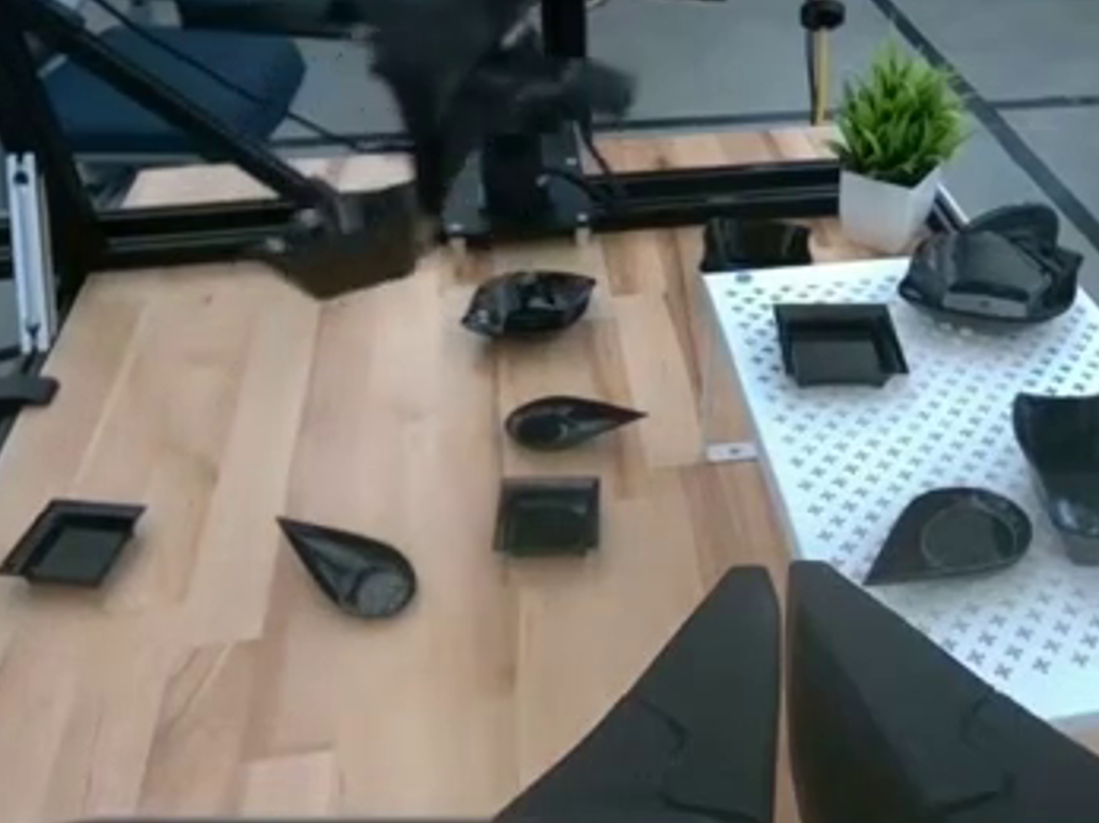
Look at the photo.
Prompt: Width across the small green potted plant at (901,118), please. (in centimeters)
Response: 9.0 centimeters

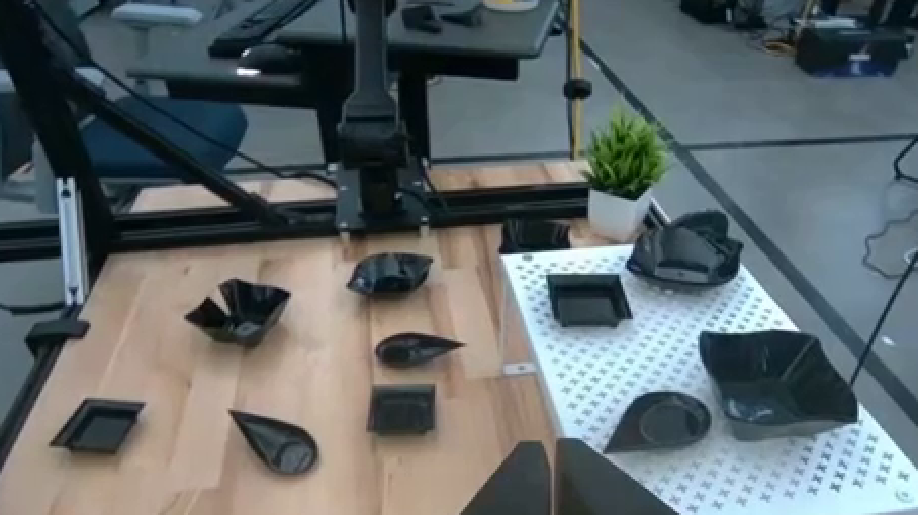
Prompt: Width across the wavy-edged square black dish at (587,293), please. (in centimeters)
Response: 6.3 centimeters

